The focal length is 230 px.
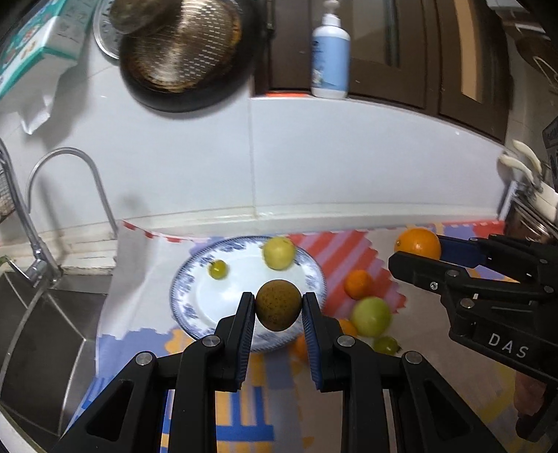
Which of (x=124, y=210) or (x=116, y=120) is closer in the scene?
(x=116, y=120)

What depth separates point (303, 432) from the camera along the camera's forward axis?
144mm

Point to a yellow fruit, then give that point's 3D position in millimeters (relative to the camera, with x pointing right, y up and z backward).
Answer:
(279, 253), at (1, -39, -318)

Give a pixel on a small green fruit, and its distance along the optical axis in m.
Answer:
[387,345], 0.201 m

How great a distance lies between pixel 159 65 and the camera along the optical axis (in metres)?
0.21

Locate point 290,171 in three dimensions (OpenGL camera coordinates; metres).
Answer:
(0.018, 0.091, -0.366)

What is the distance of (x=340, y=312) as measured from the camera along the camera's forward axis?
0.891ft

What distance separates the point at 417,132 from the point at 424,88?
0.14m

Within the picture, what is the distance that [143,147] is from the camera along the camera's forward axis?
312 millimetres

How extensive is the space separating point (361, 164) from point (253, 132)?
0.19 m

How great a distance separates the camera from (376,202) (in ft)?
1.35

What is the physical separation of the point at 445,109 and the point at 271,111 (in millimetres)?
413

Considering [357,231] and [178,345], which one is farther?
[357,231]

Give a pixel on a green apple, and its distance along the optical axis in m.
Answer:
(372, 316), 0.216 m

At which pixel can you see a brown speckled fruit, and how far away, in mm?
(279,304), 109 mm

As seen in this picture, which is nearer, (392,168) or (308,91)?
(308,91)

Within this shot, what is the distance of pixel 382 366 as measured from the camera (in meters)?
0.06

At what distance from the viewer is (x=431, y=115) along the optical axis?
1.242ft

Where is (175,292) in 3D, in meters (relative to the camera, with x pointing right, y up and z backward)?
(-0.145, -0.090, -0.283)

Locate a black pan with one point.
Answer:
[185, 54]

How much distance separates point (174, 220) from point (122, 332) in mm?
220

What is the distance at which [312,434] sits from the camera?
5.56 inches

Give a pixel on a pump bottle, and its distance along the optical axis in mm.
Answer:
[330, 58], 273 mm
